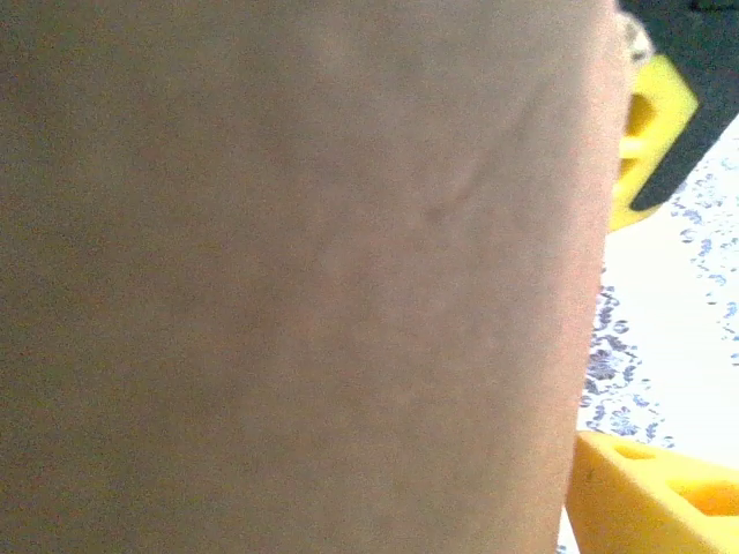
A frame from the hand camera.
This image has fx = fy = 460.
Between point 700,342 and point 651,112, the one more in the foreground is point 651,112.
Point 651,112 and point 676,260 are 41.5cm apart.
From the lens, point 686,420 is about 41.7cm away.
